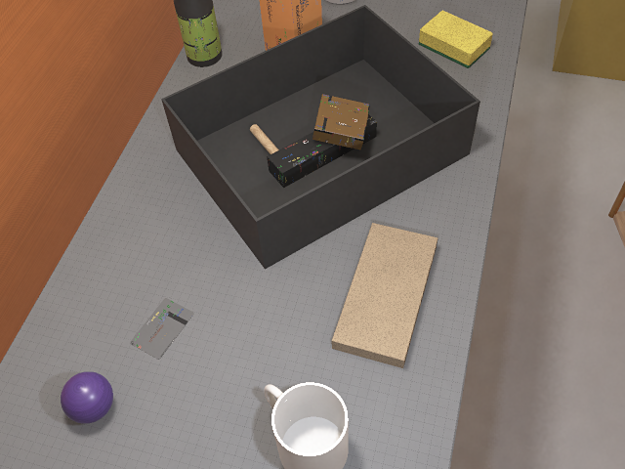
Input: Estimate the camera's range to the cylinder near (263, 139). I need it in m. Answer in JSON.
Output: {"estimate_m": 1.19}
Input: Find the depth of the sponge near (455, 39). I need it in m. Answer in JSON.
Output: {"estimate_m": 1.29}
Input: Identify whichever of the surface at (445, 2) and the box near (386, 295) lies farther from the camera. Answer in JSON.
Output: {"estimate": "surface at (445, 2)"}
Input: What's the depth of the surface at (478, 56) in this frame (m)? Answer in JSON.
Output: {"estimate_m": 1.30}
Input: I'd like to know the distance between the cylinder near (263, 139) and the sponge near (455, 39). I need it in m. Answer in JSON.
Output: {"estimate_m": 0.41}
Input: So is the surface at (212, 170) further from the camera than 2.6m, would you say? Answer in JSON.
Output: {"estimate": false}
